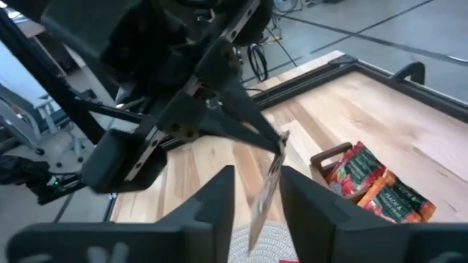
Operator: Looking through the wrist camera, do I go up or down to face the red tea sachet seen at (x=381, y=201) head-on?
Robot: down
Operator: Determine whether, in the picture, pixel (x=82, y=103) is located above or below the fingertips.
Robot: Above.
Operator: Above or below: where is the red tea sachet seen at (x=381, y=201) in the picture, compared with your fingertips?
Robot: Below.
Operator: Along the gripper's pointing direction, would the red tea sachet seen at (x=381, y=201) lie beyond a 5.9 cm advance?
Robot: Yes.
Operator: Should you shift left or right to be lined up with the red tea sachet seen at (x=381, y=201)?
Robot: right
